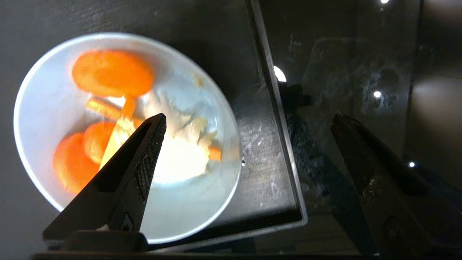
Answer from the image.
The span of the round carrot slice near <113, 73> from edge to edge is 2.7 centimeters.
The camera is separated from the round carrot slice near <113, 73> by 12.9 centimeters.
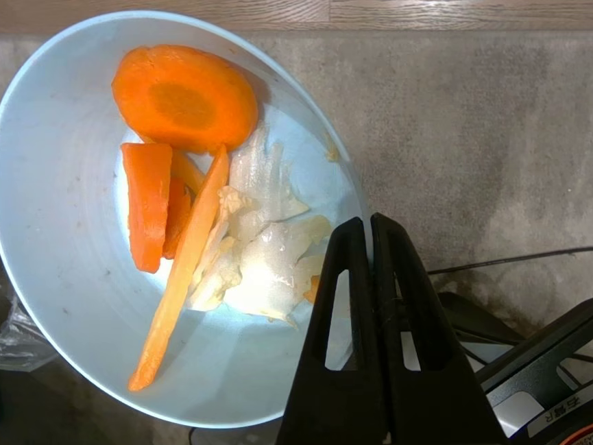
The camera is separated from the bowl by 14.5 centimeters.
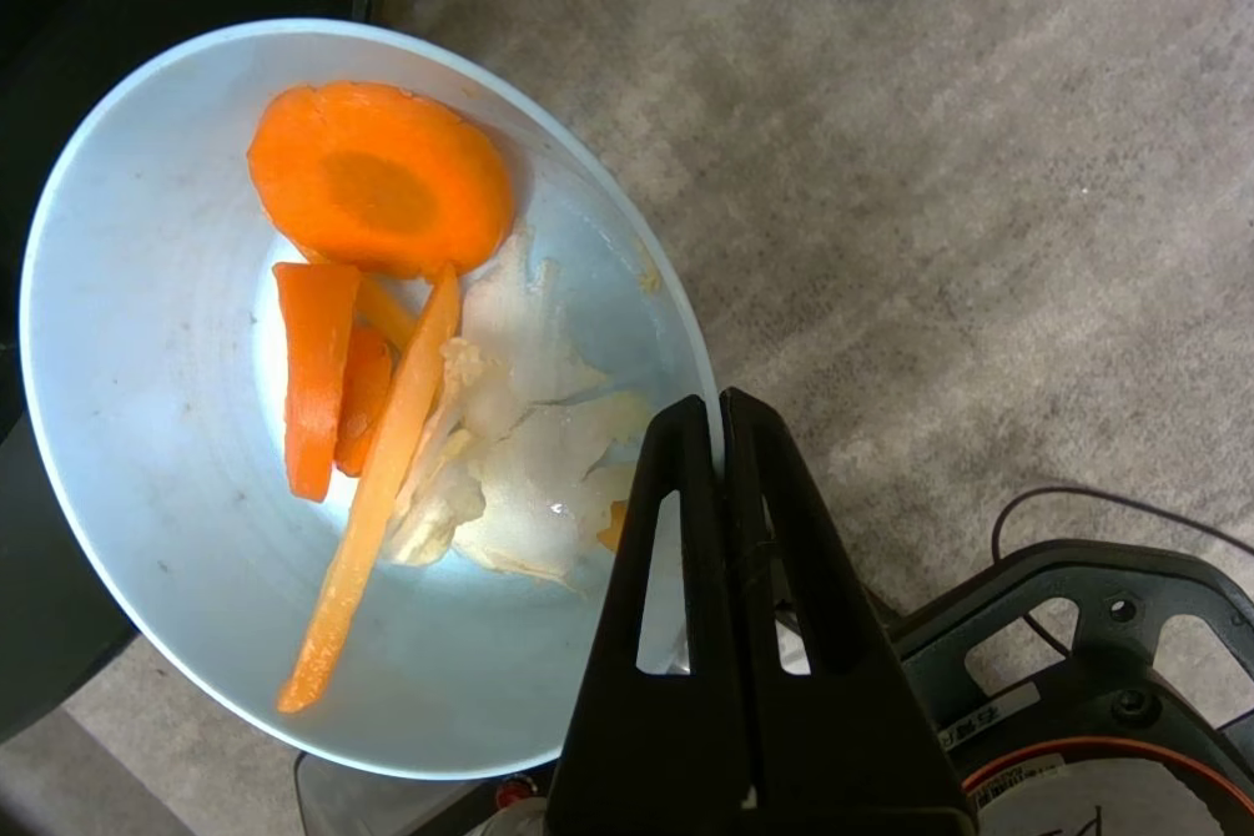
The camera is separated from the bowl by 15.2 centimeters.
